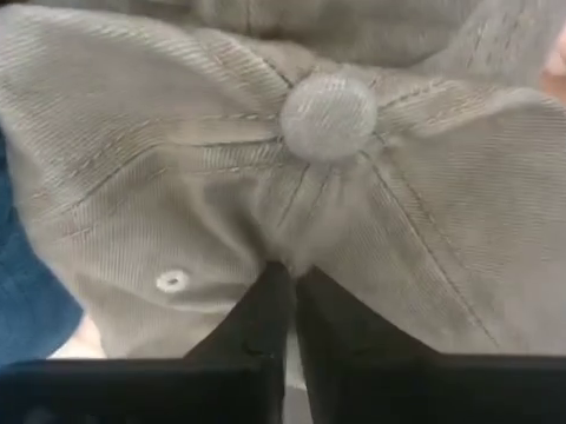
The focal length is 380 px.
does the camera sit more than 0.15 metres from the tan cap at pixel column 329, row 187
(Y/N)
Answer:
N
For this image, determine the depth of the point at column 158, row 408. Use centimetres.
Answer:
3.5
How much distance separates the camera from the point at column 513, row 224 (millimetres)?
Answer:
104
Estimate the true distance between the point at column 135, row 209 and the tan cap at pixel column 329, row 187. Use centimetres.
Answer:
5.0
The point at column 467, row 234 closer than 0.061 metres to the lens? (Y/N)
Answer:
N
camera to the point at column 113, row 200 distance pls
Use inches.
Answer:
3.6
